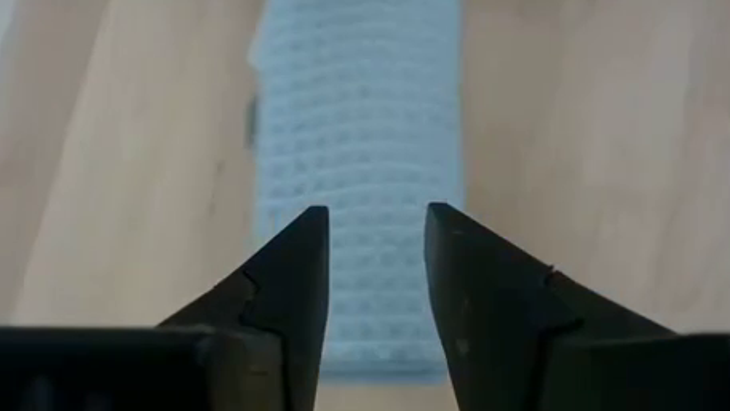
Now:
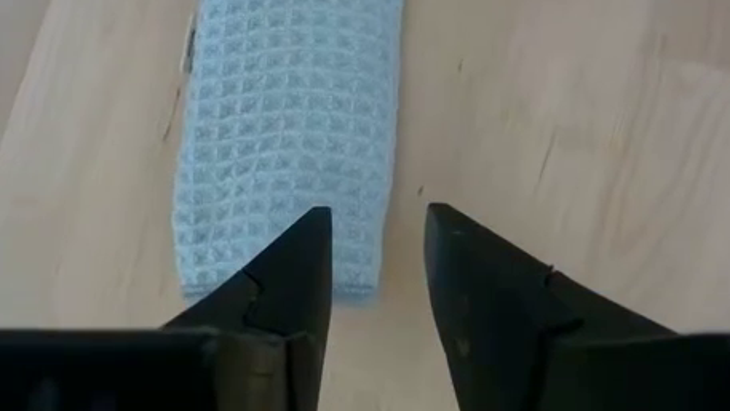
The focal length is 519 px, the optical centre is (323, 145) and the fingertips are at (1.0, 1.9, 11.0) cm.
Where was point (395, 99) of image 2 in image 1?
[457, 173]
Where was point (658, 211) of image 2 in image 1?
[713, 274]
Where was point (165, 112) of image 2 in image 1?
[210, 187]
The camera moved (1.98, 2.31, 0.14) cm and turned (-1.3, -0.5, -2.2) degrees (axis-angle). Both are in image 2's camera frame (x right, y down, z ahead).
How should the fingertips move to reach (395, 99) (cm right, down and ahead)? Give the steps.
In image 1: (457, 173)
Lens distortion: small
With the camera's turn undone = (457, 173) rotated by (1.3, 0.5, 2.2) degrees = (461, 166)
Shift in y = 166 − 99 = 67 px
Pixels from centre = 166 − 145 = 21 px
Depth = (focal length × move down − pixels from centre × move ahead) ÷ shift = (519 × 2.31 − 21 × 0.14) ÷ 67 = (1198.89 − 2.94) ÷ 67 = 1195.95 ÷ 67 = 17.9 cm
Right of the camera = (x − centre x) × depth ÷ focal length = (395 − 323) × 17.9 ÷ 519 = 2.5 cm
Down from the camera = (y − centre y) × depth ÷ focal length = (99 − 145) × 17.9 ÷ 519 = -1.6 cm
Offset = (right, down, depth) − fingertips = (2.5, -1.6, 17.9) − (1.0, 1.9, 11.0) = (1.5, -3.5, 6.9) cm
Is that point where the fingertips would close? no
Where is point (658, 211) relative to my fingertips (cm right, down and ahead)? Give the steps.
In image 1: (713, 274)
Lens distortion: small
With the camera's turn undone = (713, 274) rotated by (1.3, 0.5, 2.2) degrees = (713, 277)
Shift in y = 277 − 211 = 66 px
Pixels from centre = 277 − 145 = 132 px
Depth = (focal length × move down − pixels from centre × move ahead) ÷ shift = (519 × 2.31 − 132 × 0.14) ÷ 66 = (1198.89 − 18.48) ÷ 66 = 1180.41 ÷ 66 = 17.9 cm
Right of the camera = (x − centre x) × depth ÷ focal length = (658 − 323) × 17.9 ÷ 519 = 11.6 cm
Down from the camera = (y − centre y) × depth ÷ focal length = (211 − 145) × 17.9 ÷ 519 = 2.3 cm
Offset = (right, down, depth) − fingertips = (11.6, 2.3, 17.9) − (1.0, 1.9, 11.0) = (10.6, 0.4, 6.9) cm
Is that point where the fingertips would close? no
